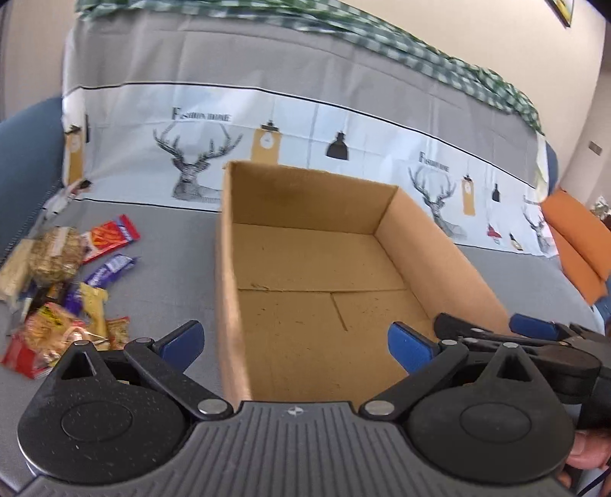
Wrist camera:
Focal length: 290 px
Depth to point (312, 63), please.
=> 20.7 inches.
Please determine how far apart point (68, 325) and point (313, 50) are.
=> 25.9 inches.
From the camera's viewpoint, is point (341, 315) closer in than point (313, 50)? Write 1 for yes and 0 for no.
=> 1
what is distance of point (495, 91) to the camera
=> 26.6 inches.
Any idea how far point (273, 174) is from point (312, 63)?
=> 13.9 inches.
